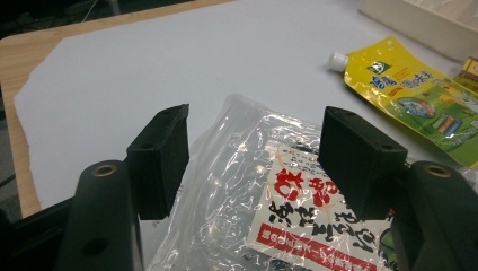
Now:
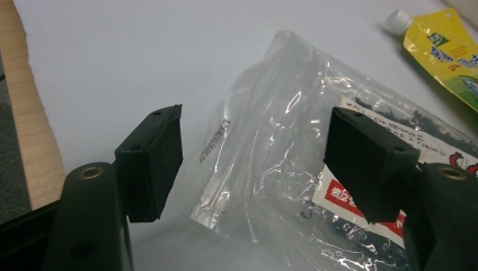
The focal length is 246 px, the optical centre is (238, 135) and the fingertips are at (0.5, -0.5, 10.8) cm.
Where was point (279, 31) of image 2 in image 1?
[228, 95]
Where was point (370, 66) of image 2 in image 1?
[314, 106]
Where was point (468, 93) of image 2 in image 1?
[406, 114]
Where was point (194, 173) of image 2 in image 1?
[150, 236]
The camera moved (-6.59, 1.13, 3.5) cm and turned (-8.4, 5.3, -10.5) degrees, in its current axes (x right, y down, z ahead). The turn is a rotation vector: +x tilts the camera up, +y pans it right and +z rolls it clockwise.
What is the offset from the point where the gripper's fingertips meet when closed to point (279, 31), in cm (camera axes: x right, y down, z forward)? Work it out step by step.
In image 1: (228, 95)
Lens distortion: small
Corrected for the turn = (228, 95) rotated by (8.4, -5.3, 10.5) degrees = (216, 53)
Shift in x = 216 - 279 = -63 px
Pixels from centre = 216 - 238 = -22 px
Depth = (focal length * move right - pixels from centre * move ahead) / shift = (246 * (-6.59) - (-22) * 3.5) / (-63) = (-1621.14 - (-77)) / (-63) = -1544.14 / (-63) = 24.5 cm
Right of the camera ~ 4.0 cm
Down from the camera ~ -10.5 cm
Offset = (right, down, depth) - fingertips = (4.0, -10.5, 24.5) - (0.5, -0.5, 10.8) = (3.5, -10.0, 13.7) cm
Would closing now pinch that exact spot? no
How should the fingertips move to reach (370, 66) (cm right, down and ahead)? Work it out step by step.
In image 1: (314, 106)
Lens distortion: small
Corrected for the turn = (314, 106) rotated by (8.4, -5.3, 10.5) degrees = (299, 82)
Shift in x = 299 - 370 = -71 px
Pixels from centre = 299 - 238 = 61 px
Depth = (focal length * move right - pixels from centre * move ahead) / shift = (246 * (-6.59) - 61 * 3.5) / (-71) = (-1621.14 - 213.5) / (-71) = -1834.64 / (-71) = 25.8 cm
Right of the camera ~ 13.9 cm
Down from the camera ~ -7.4 cm
Offset = (right, down, depth) - fingertips = (13.9, -7.4, 25.8) - (0.5, -0.5, 10.8) = (13.4, -6.9, 15.0) cm
Would closing now pinch that exact spot? no
